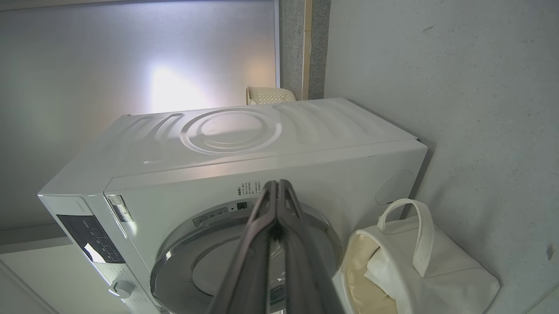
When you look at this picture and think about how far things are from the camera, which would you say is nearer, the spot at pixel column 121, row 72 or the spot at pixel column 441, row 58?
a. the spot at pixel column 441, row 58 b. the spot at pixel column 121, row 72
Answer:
a.
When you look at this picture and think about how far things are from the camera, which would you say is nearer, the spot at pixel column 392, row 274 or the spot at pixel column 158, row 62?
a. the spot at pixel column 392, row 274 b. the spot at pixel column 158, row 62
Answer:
a.
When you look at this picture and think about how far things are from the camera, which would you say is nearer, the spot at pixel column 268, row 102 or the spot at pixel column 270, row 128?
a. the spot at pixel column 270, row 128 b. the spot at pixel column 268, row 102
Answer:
a.
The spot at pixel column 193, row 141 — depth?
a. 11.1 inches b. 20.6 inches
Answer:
b.
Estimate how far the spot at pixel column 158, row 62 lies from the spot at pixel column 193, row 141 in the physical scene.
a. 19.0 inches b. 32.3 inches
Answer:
b.
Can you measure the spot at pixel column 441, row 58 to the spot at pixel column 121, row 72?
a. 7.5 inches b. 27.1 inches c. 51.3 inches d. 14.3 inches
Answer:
c.
